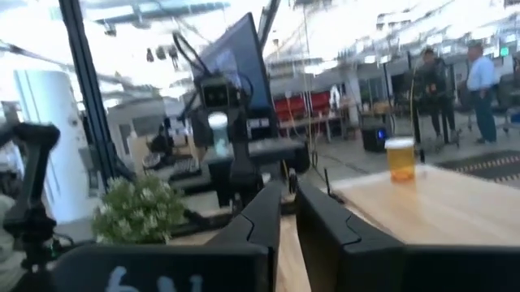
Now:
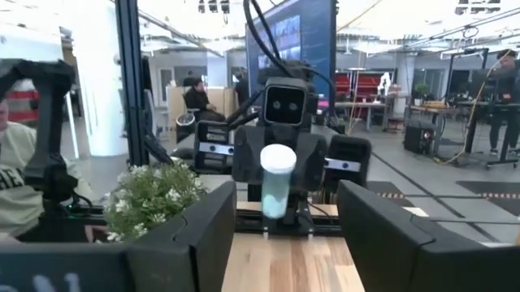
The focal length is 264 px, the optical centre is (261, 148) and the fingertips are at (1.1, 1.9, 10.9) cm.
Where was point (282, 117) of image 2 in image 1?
[217, 103]
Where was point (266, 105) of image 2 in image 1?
[204, 98]
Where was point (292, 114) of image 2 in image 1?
[223, 100]
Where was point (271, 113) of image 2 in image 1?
[209, 102]
